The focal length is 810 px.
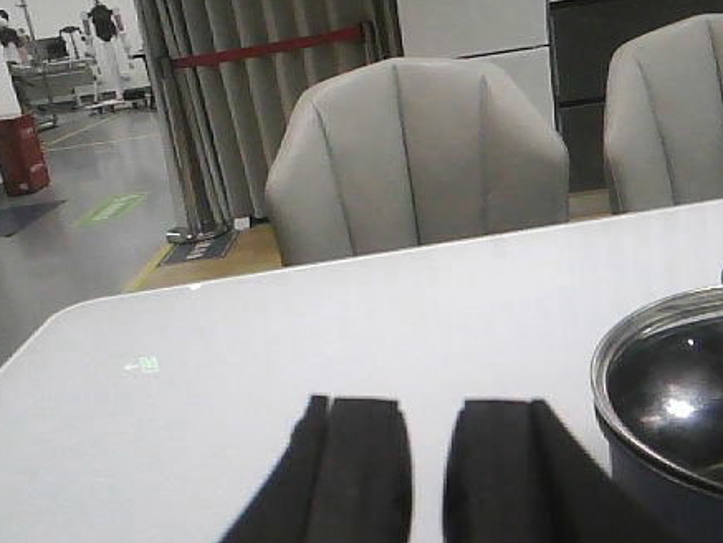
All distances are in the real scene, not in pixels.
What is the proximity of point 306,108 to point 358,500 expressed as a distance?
1.237 metres

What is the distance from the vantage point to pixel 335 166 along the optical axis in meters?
1.292

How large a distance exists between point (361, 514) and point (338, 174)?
1218mm

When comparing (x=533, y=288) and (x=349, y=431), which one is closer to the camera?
(x=349, y=431)

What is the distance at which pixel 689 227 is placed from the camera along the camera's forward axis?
0.802 meters

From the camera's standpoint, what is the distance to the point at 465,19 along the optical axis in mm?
2900

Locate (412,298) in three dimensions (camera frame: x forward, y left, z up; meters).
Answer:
(0.743, -0.047, -0.025)

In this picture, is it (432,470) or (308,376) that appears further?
(308,376)

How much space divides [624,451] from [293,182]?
95.7 centimetres

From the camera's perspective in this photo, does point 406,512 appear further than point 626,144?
No

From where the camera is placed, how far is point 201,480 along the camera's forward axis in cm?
51.2

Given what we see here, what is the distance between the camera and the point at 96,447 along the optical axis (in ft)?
1.889

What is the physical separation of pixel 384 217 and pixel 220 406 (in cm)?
75.2

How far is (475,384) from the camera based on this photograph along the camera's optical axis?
1.868 feet

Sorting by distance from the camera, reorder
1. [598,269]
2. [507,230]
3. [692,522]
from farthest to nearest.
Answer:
[507,230] → [598,269] → [692,522]

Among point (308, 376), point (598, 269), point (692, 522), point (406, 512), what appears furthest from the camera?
point (598, 269)

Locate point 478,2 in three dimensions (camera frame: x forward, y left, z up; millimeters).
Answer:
(2878, -420, 962)

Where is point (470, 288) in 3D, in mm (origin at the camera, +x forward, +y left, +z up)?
(746, -101, -16)

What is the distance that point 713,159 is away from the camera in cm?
127.5

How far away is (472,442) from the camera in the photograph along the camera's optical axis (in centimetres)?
10.2

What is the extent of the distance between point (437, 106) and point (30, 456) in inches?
35.27

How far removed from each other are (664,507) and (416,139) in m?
1.059

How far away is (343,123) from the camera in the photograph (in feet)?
4.260
